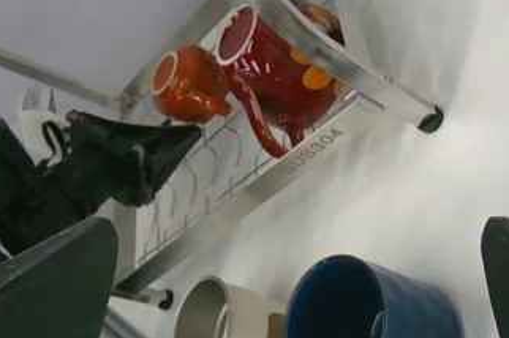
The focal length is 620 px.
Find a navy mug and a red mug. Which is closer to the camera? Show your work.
Navy mug: at (405, 337), depth ≈ 36.0 cm
Red mug: at (188, 76), depth ≈ 48.7 cm
Comparison: 36.0 < 48.7
Answer: navy mug
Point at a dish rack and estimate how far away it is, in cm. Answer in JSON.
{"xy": [226, 177], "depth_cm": 68.2}
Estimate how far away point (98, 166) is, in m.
0.568
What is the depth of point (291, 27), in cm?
40.6
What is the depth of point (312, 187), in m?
0.578
